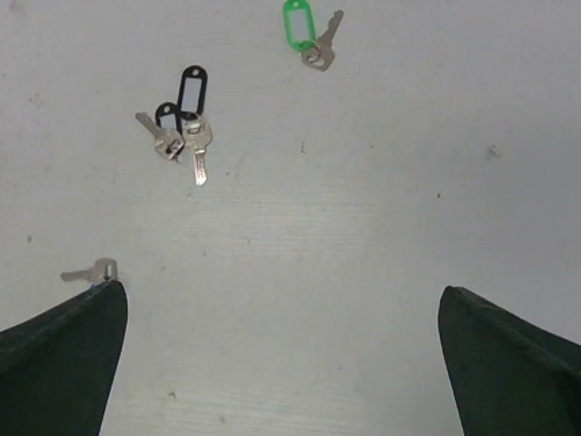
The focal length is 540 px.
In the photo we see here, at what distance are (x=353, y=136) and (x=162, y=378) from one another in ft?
0.815

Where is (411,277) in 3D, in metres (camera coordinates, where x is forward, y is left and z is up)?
(0.402, -0.091, -0.045)

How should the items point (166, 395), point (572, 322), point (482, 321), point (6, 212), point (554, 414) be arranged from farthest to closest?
point (6, 212), point (166, 395), point (572, 322), point (482, 321), point (554, 414)

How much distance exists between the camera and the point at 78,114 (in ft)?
1.571

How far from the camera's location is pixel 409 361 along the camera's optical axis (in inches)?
15.54

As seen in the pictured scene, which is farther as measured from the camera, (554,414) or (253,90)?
(253,90)

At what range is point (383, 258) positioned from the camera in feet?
1.338

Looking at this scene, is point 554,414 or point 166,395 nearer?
point 554,414

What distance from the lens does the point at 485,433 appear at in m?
0.114

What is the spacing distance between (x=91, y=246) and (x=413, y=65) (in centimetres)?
30.7

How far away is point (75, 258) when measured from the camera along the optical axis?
1.516 ft

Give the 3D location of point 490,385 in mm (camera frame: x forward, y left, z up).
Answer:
(110, -42, -35)

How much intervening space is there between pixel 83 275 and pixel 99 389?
0.357 metres

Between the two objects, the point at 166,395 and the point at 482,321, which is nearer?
the point at 482,321

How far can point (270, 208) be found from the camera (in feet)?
1.415

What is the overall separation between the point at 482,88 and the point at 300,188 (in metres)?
0.159

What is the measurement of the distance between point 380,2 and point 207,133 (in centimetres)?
17.8

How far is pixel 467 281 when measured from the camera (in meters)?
0.393

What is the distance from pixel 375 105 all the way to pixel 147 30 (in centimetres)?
21.5

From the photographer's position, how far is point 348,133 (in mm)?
426

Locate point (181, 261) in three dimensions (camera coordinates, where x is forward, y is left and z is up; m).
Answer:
(0.441, 0.090, -0.036)

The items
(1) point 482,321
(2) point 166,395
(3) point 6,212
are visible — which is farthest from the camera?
(3) point 6,212

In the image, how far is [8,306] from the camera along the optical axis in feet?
1.543
